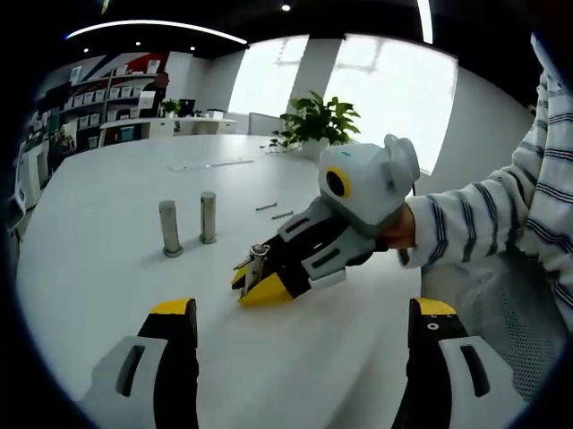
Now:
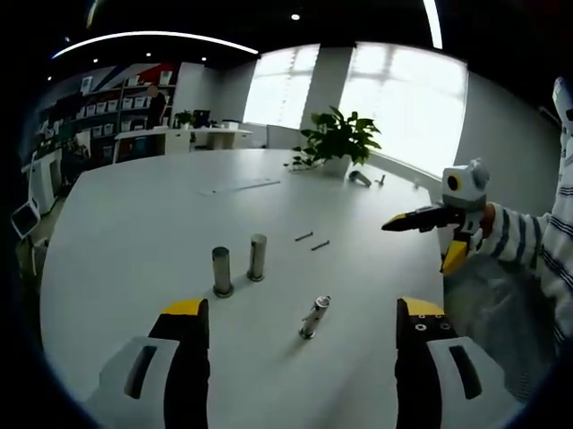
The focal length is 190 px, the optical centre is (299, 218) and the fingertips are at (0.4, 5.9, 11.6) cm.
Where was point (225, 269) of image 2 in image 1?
[172, 226]
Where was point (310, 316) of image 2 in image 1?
[243, 265]
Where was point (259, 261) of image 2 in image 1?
[209, 221]
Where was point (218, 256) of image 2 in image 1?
[163, 211]
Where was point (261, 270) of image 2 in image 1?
[213, 232]
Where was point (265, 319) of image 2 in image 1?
[208, 279]
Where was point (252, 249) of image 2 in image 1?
[202, 207]
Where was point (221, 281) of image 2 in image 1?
[169, 240]
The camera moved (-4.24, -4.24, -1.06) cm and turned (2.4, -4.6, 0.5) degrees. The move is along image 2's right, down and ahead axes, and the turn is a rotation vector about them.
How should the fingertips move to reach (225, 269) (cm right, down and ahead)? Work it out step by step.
In image 1: (172, 226)
Lens distortion: too large to triangulate
Depth by eye ≈ 19.5 cm
Right of the camera ≈ -8.2 cm
Down from the camera ≈ 5.7 cm
Offset = (right, down, depth) − fingertips = (-8.2, 5.7, 19.5) − (0.4, 5.9, 11.6) = (-8.6, -0.2, 7.9) cm
Between the fingers? no
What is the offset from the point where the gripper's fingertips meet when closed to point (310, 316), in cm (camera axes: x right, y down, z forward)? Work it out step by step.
In image 1: (243, 265)
Lens distortion: small
Corrected for the turn = (243, 265) rotated by (-2.4, 4.6, -0.5) degrees = (259, 273)
Parallax in x = 259 − 310 = -51 px
Pixels from centre = 259 − 299 = -40 px
Depth = (focal length × move right − pixels from centre × move ahead) / parallax = (190 × (-4.24) − (-40) × (-1.06)) / (-51) = (-805.6 − 42.4) / (-51) = -848 / (-51) = 16.6 cm
Right of the camera ≈ 1.1 cm
Down from the camera ≈ 9.5 cm
Offset = (right, down, depth) − fingertips = (1.1, 9.5, 16.6) − (0.4, 5.9, 11.6) = (0.7, 3.6, 5.0) cm
Between the fingers? no
